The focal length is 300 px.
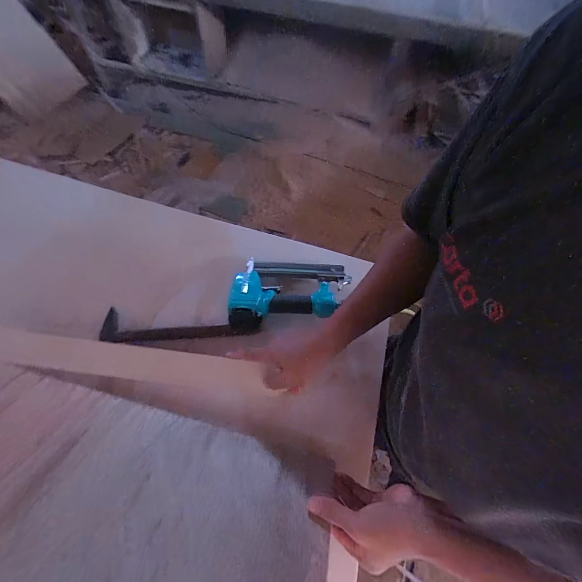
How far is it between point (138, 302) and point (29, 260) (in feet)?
0.585

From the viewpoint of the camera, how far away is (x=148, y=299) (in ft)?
1.908

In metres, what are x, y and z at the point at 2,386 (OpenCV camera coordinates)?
(-0.429, 0.141, 0.447)

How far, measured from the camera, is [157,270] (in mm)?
589

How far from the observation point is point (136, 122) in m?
0.424

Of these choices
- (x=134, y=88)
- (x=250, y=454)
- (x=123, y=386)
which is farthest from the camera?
(x=123, y=386)

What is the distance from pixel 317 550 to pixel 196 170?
578 millimetres

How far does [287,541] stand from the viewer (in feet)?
1.123

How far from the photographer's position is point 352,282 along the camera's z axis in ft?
1.957

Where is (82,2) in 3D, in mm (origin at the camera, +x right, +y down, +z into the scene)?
(-194, -269, 281)

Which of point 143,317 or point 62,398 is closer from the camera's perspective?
point 62,398

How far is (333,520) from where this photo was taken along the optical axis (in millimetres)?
360

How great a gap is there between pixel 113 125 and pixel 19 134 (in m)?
0.133

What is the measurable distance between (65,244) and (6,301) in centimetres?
12.8

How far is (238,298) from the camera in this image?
0.528m

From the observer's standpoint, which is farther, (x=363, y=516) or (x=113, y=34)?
(x=363, y=516)

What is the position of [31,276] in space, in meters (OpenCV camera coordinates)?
(-0.441, -0.025, 0.512)

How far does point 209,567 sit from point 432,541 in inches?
9.28

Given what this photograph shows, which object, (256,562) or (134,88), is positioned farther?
(134,88)

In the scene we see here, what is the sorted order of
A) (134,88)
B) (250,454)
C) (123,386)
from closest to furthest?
(134,88)
(250,454)
(123,386)

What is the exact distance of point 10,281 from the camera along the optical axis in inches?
19.64

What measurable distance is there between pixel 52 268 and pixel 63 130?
22.9 cm

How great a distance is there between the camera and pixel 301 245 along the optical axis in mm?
675
